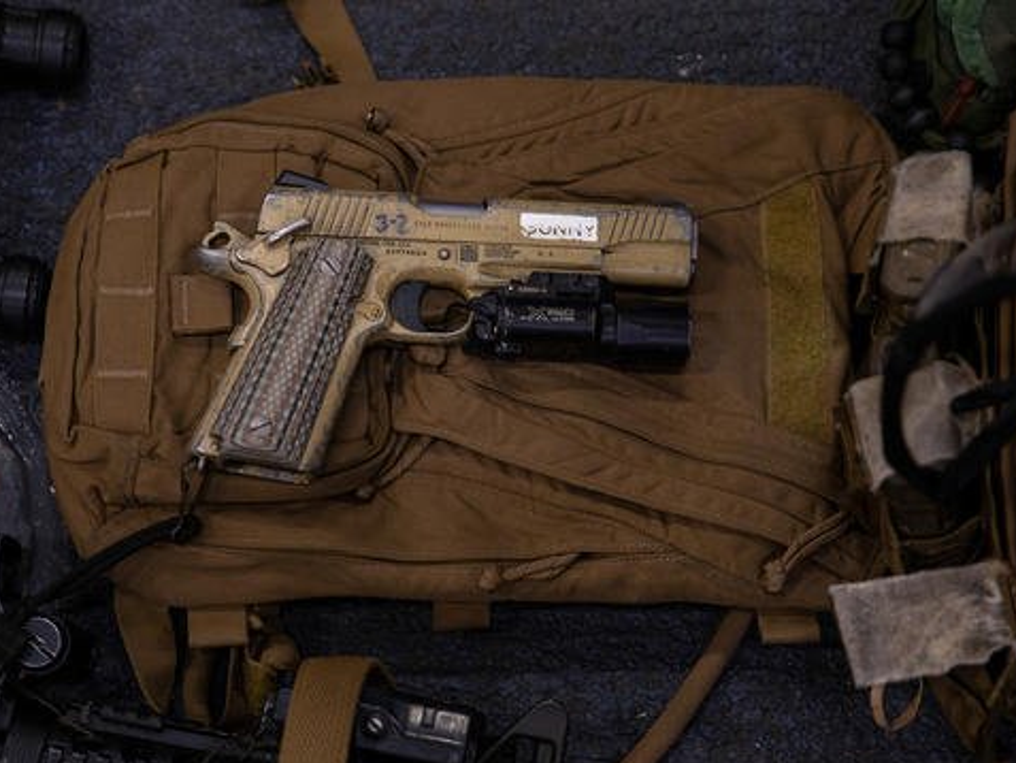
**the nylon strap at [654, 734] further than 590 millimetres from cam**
Yep.

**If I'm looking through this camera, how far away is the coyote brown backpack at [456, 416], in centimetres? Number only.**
98.1

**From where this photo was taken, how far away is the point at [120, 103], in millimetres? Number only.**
1129

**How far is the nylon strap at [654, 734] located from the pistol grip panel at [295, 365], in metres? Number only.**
0.245

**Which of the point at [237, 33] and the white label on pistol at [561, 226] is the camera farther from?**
point at [237, 33]

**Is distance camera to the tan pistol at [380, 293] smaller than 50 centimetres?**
Nope.

